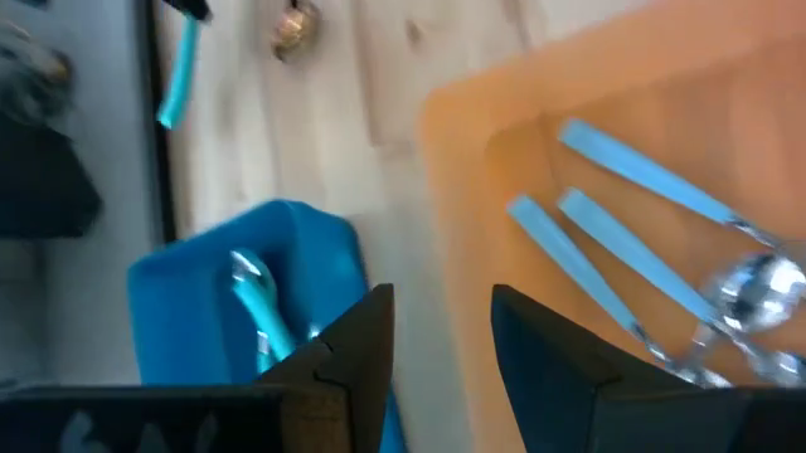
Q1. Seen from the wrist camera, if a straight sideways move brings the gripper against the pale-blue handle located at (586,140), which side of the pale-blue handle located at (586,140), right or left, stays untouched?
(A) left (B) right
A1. (B)

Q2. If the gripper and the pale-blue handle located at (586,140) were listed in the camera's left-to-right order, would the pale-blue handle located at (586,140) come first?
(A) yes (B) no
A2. (B)

